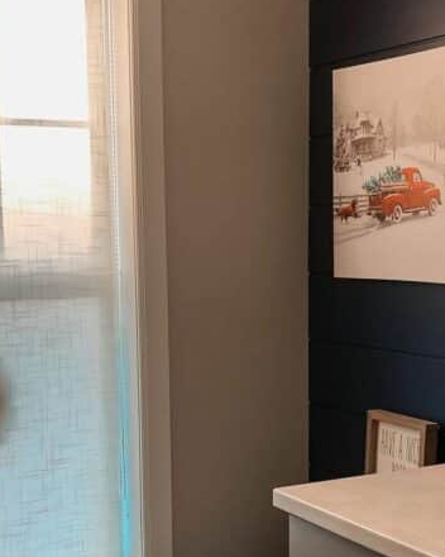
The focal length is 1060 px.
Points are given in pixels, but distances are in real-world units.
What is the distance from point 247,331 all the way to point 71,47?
33.3 inches

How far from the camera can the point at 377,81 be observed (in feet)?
8.60

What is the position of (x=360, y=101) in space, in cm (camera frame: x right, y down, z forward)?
(34, -43, 268)

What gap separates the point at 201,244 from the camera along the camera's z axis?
2796mm

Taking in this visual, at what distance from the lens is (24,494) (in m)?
2.64

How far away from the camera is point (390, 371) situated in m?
2.63

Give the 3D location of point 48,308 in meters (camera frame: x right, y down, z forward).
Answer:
(-0.43, 0.08, 2.67)

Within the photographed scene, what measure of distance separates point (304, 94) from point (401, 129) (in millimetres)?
469

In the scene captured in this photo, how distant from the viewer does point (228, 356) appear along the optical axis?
9.32ft

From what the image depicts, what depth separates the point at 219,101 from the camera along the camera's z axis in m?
2.81

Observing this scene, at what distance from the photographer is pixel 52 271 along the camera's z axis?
2677 mm

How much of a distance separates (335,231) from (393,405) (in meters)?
0.49

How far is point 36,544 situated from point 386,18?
156cm

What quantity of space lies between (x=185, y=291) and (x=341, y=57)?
73 cm

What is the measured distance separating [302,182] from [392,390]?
66 cm

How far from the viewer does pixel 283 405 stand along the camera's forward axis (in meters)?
2.93

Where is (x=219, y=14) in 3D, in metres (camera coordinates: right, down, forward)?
(-0.01, -0.67, 2.80)

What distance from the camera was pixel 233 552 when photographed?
113 inches
